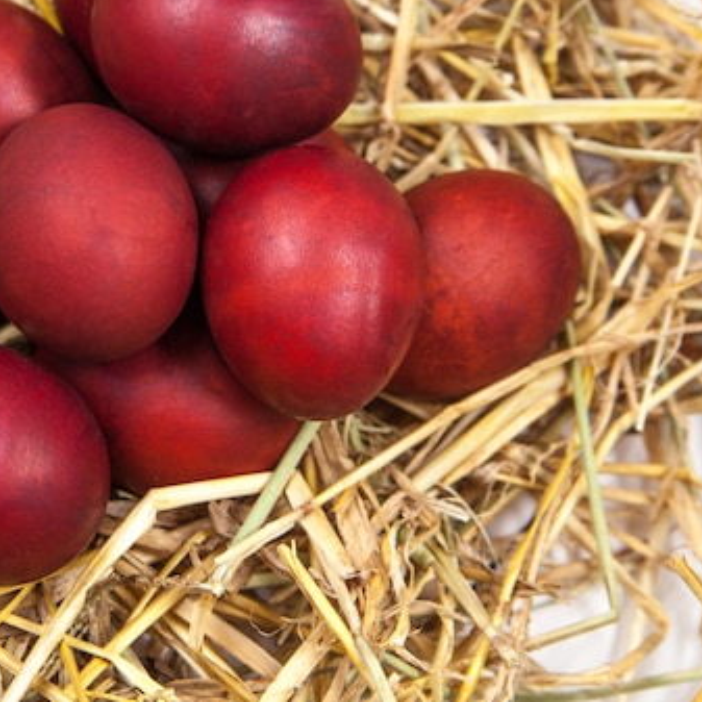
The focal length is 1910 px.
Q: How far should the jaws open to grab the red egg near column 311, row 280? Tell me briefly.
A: Around 4.4 cm across.
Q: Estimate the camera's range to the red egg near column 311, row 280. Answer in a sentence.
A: The camera is 38.4 cm from the red egg near column 311, row 280.
